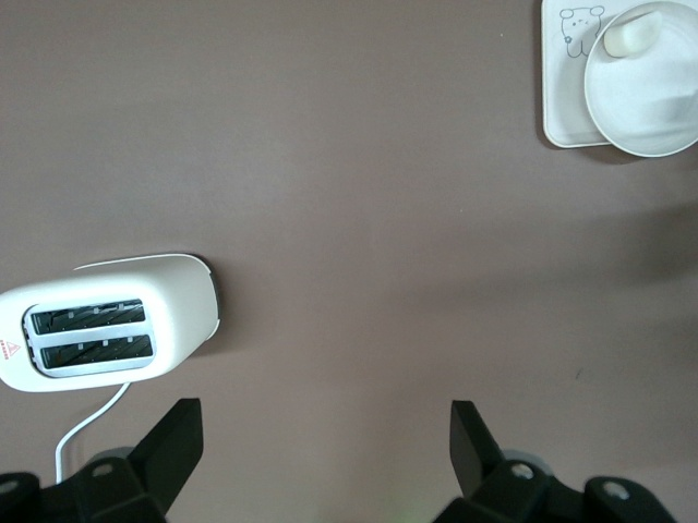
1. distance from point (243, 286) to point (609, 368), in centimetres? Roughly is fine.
58 centimetres.
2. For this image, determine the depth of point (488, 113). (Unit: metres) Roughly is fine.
0.59 metres.
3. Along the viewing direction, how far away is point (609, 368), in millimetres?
653 millimetres.
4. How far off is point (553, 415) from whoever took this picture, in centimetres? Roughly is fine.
66 centimetres.
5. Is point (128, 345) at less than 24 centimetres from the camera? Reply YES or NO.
NO.
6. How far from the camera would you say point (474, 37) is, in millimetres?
576 millimetres.
